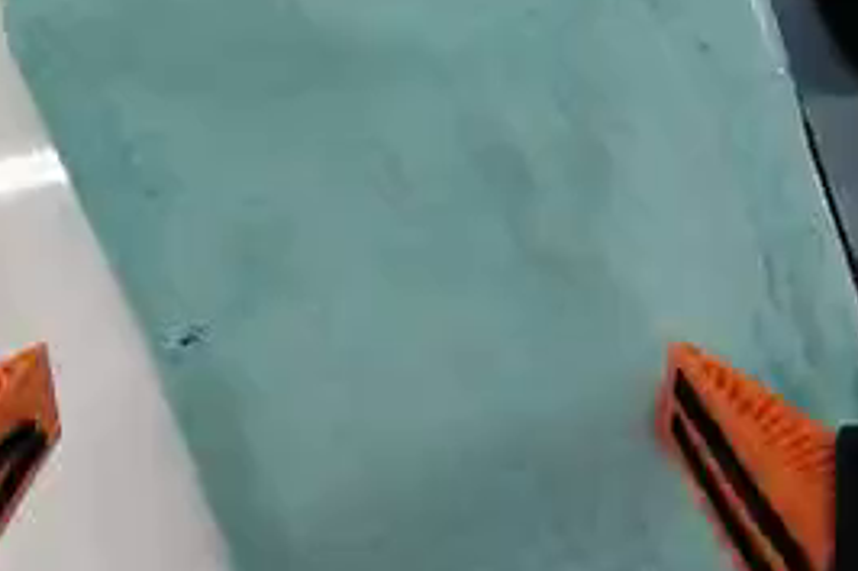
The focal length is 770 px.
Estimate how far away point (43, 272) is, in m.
0.229
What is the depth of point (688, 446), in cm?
16.9
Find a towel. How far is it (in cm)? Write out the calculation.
Position in the image: (424, 114)
Opposite edges: (170, 402), (801, 139)
Size in the image = √((801 - 170)² + (402 - 139)²) = 684 px
True size ≈ 19.5 cm
Distance from the camera = focal length × true size / size in the image = 770 × 19.5 / 684 = 22.0 cm
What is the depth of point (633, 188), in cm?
21.2
